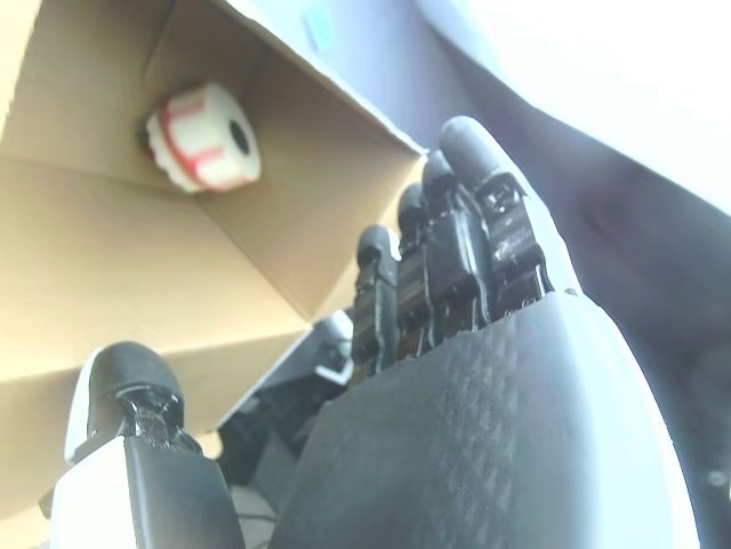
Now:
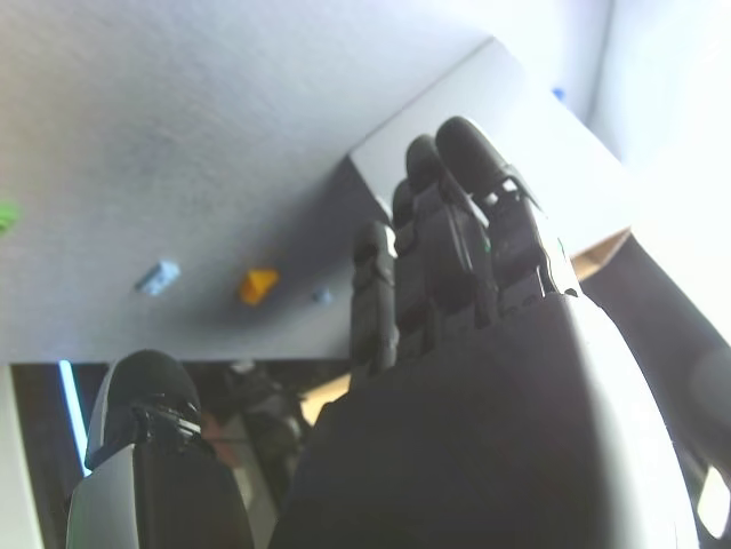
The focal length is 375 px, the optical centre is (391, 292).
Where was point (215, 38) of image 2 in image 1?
out of view
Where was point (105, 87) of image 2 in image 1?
out of view
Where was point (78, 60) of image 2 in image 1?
out of view
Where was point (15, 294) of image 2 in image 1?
out of view
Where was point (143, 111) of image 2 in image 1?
out of view
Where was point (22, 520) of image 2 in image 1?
out of view
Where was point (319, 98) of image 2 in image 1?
out of view
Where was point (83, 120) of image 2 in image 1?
out of view
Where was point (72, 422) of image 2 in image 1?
out of view
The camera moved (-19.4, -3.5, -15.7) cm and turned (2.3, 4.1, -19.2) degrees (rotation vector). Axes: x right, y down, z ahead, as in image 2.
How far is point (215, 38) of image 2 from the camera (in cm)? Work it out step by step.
Same point in image 1: out of view, so can't triangulate
Depth by eye ~ 19.1 cm
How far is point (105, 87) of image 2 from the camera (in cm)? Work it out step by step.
Same point in image 1: out of view, so can't triangulate
Depth by eye ~ 18.5 cm
